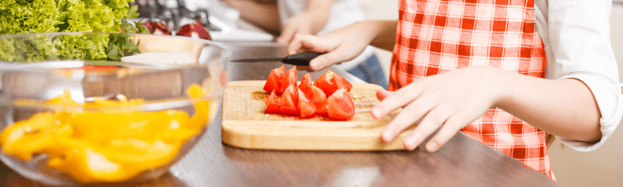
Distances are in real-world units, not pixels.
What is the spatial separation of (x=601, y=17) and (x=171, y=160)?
817 millimetres

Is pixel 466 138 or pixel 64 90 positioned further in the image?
pixel 466 138

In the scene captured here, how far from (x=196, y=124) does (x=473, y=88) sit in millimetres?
427

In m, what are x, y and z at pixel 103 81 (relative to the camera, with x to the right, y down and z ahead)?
(-0.20, -0.01, 0.39)

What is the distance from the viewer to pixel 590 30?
0.78m

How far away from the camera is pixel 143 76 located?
0.41 m

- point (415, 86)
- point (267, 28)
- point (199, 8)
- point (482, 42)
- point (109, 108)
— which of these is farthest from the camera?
point (267, 28)

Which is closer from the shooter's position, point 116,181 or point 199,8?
point 116,181

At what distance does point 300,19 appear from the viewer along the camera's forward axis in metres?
1.69

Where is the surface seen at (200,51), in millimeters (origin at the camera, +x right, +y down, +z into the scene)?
(-158, -60, 583)

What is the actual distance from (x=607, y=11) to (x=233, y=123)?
74 cm

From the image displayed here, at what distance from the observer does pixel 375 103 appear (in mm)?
753

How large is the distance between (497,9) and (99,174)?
2.92 feet

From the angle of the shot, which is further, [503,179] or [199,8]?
[199,8]

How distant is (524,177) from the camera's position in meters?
0.51

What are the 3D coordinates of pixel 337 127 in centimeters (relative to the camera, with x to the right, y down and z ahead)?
(4, 5, 60)

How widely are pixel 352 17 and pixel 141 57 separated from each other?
1.48m

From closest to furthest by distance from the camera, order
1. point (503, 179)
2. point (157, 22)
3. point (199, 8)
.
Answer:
point (503, 179) < point (157, 22) < point (199, 8)

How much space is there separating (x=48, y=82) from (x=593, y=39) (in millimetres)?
876

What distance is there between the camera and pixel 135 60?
2.09 feet

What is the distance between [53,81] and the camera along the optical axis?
36 cm

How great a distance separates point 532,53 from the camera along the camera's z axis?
0.95m

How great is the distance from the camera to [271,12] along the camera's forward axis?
250cm
